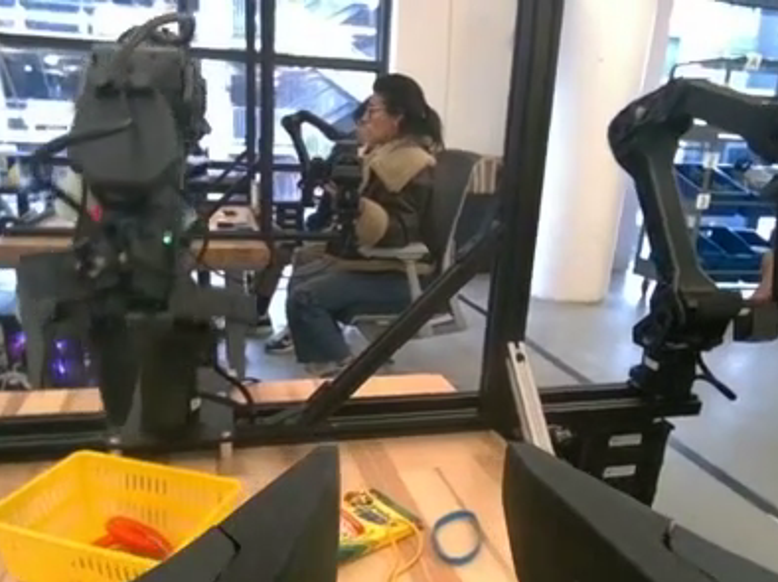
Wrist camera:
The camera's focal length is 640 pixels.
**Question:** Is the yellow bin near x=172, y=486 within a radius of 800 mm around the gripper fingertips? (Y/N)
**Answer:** Y.

